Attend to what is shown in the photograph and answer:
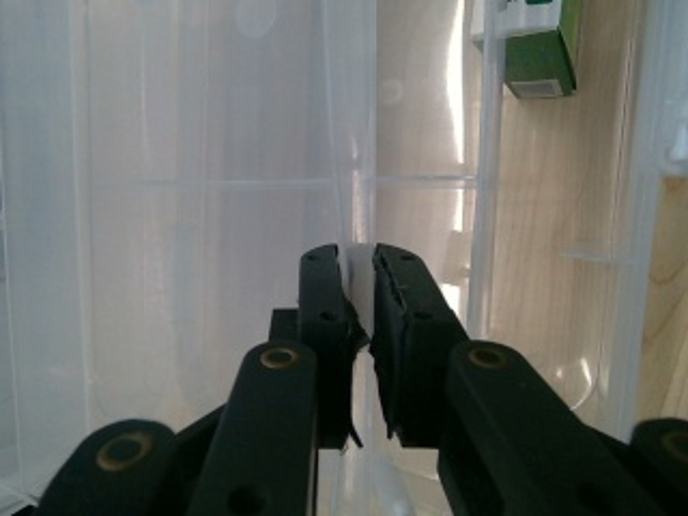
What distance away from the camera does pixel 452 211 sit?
0.26 m

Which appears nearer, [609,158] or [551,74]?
[551,74]

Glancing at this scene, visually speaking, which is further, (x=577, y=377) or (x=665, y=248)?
(x=577, y=377)

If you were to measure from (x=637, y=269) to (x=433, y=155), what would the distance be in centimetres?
11.2

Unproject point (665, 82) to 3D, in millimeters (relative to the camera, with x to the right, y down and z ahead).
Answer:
(103, -56, 157)

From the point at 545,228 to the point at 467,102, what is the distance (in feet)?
0.25

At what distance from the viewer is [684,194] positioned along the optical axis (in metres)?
0.22

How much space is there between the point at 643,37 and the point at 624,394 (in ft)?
0.55

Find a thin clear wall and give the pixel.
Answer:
(360, 276)

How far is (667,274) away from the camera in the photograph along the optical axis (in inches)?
8.80

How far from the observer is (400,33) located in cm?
25.6

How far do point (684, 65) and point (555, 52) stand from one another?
40mm

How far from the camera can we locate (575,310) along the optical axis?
0.24 m

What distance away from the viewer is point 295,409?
2.42 inches

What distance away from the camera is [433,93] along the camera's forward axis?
254 millimetres

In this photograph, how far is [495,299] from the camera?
0.850ft

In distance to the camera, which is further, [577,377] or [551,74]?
[577,377]

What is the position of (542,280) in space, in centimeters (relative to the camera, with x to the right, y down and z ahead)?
(10.2, 1.2, 24.8)
